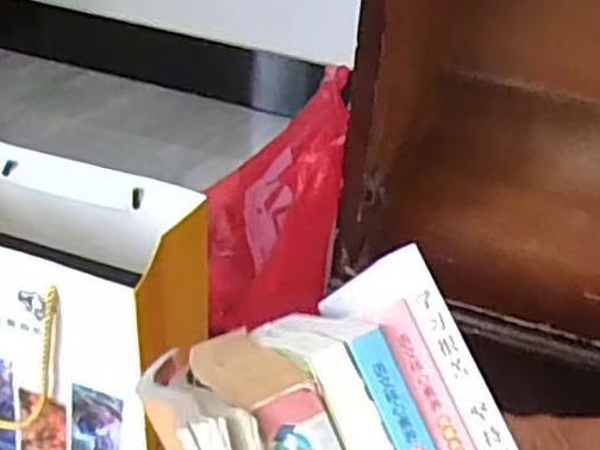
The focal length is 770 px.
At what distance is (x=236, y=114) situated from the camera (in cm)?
114.6

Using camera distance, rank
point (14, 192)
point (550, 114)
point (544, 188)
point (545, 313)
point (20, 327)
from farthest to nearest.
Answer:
1. point (550, 114)
2. point (544, 188)
3. point (545, 313)
4. point (14, 192)
5. point (20, 327)

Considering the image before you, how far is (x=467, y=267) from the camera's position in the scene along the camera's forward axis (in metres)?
0.67

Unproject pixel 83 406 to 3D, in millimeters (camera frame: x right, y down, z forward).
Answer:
(-144, 120, 522)

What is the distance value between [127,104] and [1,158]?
24.89 inches

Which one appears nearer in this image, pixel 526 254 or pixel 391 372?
pixel 391 372

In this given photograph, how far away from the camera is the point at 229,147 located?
3.739 feet

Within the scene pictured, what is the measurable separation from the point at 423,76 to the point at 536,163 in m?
0.17

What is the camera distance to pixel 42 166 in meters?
0.54

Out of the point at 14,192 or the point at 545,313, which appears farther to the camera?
the point at 545,313

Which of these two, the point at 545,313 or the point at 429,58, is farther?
the point at 429,58

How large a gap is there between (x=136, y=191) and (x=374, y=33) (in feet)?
1.29

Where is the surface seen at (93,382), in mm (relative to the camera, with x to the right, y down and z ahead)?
(-133, 101, 502)

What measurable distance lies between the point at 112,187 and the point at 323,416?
345 mm

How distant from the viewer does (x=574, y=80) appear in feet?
3.15

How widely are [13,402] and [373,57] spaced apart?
519 mm

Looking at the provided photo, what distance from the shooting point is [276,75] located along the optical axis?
1091mm

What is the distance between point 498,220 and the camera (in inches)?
28.95

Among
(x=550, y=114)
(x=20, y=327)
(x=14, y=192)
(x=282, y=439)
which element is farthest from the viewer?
(x=550, y=114)

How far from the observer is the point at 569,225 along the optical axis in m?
0.75

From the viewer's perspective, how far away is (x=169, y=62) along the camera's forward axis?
1159mm

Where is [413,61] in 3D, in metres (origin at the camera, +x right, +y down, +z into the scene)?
(0.128, -0.185, 0.851)

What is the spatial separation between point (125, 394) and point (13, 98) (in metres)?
0.80
